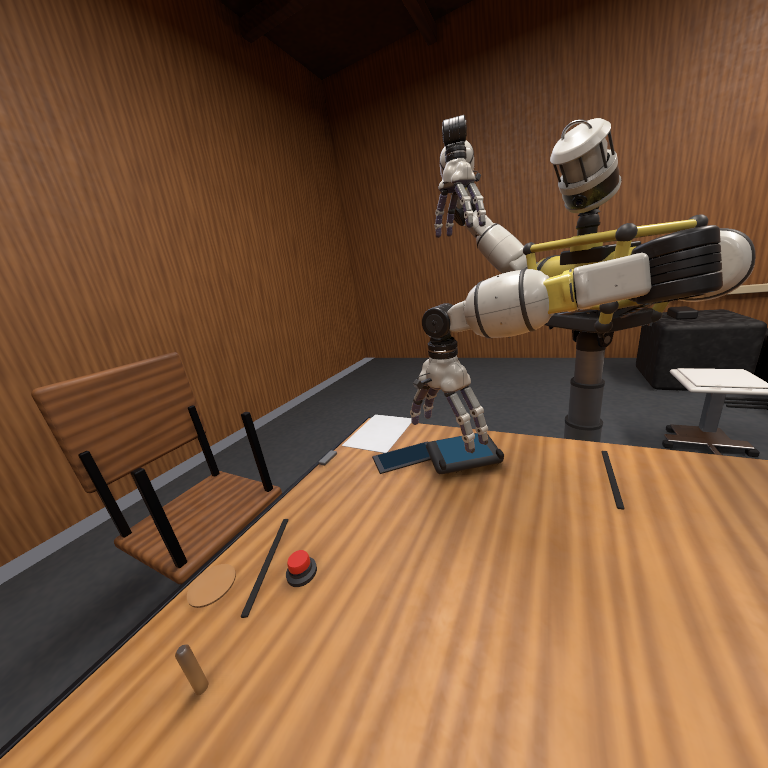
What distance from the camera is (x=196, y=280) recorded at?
9.210ft

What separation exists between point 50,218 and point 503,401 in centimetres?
376.8

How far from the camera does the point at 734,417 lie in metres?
2.30

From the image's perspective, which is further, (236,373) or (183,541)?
(236,373)

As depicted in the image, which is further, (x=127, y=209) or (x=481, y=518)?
(x=127, y=209)

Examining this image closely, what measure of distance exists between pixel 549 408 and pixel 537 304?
8.281ft

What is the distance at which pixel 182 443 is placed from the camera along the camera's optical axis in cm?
140.0

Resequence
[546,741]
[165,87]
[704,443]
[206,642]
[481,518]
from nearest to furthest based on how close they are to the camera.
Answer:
[546,741]
[206,642]
[481,518]
[704,443]
[165,87]

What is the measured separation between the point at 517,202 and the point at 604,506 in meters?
4.05

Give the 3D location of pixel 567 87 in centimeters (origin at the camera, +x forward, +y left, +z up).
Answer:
(318.9, -192.8, 311.6)

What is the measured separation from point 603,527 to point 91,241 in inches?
127.83

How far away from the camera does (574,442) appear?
1.02 meters

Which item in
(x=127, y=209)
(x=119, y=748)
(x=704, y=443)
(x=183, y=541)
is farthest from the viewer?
(x=127, y=209)

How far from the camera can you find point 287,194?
3741 millimetres

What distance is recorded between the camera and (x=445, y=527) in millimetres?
758

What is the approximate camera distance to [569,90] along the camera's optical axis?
3191 millimetres

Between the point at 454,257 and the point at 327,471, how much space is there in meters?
4.01

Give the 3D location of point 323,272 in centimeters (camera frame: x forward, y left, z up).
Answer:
(440.5, 87.8, 161.8)

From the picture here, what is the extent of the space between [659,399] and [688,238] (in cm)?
295.5

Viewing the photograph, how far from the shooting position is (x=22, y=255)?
73.59 inches

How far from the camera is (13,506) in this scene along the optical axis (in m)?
1.88

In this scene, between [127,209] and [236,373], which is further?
[236,373]

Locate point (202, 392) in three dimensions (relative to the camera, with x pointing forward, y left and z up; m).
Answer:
(2.898, 1.733, -0.081)
